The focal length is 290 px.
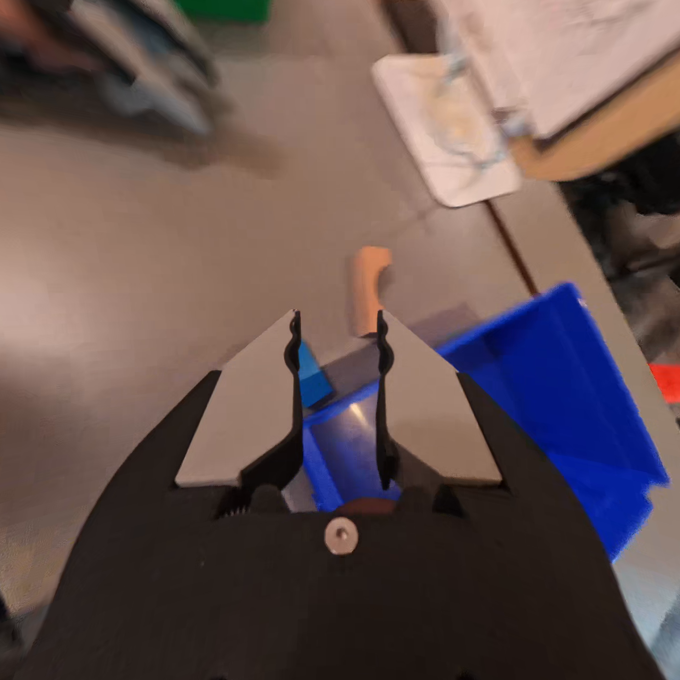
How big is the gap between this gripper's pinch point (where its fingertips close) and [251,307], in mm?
145

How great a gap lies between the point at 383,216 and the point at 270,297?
0.173m

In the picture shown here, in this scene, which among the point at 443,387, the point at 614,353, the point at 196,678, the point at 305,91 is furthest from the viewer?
the point at 614,353

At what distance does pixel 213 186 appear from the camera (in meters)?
0.280

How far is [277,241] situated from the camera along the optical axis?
0.956 ft

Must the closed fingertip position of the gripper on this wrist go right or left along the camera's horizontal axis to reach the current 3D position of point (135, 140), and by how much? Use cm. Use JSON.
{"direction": "left", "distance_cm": 18.8}

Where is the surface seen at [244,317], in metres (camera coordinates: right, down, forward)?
(-0.089, -0.021, 0.266)

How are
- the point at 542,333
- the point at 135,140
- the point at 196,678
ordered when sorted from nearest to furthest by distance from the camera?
the point at 196,678 → the point at 135,140 → the point at 542,333

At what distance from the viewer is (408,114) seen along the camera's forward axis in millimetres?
383

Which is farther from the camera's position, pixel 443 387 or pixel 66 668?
pixel 443 387

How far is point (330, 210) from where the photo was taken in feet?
1.047

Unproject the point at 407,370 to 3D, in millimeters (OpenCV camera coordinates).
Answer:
(22, 10, 95)

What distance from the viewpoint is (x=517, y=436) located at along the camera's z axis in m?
0.073

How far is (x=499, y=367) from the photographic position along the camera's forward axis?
35.8cm

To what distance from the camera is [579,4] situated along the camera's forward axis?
210 millimetres

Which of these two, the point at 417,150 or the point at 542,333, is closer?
the point at 542,333

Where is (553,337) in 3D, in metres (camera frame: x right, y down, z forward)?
(0.227, -0.002, 0.303)

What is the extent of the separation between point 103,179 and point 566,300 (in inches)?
17.41

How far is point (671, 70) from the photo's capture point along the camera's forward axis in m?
0.192

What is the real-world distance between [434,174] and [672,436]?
55.2 cm

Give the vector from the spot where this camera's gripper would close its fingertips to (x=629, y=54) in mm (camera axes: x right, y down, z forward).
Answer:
(205, -188, 49)

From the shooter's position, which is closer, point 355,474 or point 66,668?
point 66,668

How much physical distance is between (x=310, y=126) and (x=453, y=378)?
361 millimetres

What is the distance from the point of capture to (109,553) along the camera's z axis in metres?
0.051

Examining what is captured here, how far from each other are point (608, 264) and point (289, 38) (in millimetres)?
2279

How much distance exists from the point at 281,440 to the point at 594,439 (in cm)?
38.2

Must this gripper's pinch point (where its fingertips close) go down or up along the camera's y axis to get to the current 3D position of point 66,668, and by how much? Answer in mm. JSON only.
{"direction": "down", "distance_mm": 58}
